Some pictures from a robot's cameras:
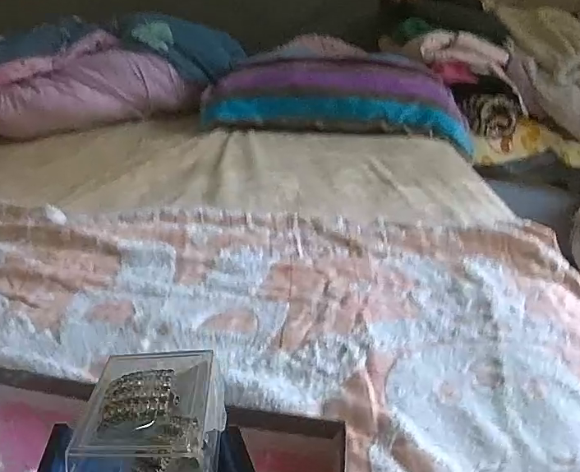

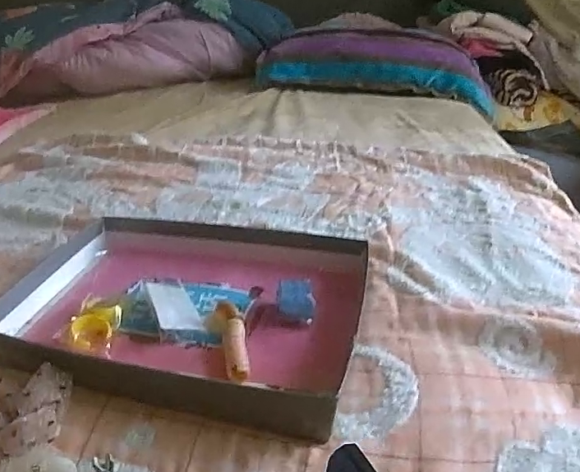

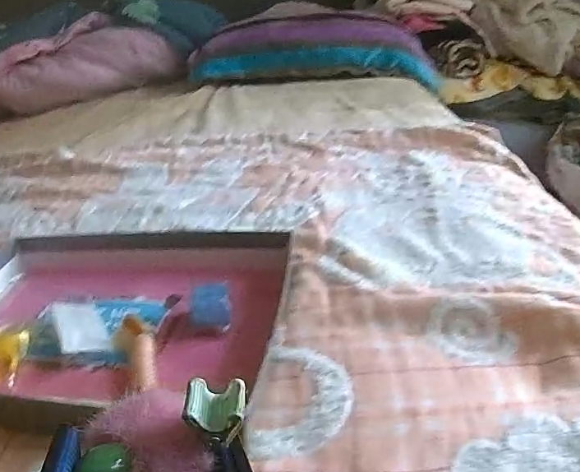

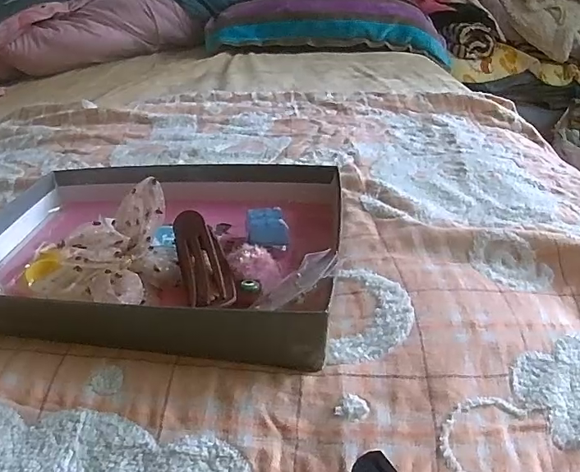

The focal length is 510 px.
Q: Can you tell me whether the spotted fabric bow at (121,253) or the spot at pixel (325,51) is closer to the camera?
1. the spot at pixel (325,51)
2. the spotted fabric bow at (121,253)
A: 2
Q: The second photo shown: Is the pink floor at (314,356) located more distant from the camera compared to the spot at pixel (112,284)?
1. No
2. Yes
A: 1
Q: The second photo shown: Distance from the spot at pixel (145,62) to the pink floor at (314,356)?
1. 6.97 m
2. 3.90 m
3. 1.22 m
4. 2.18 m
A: 3
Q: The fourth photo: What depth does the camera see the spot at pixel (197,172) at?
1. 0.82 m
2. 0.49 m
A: 2
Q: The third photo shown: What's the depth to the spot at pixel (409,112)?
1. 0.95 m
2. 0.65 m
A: 1
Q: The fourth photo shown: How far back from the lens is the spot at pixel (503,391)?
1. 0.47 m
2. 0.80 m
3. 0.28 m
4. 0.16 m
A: 3
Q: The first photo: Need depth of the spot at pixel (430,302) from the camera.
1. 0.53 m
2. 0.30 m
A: 1
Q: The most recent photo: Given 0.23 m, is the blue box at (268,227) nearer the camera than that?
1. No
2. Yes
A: 1
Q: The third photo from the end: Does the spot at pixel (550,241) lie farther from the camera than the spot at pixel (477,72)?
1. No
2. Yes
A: 1
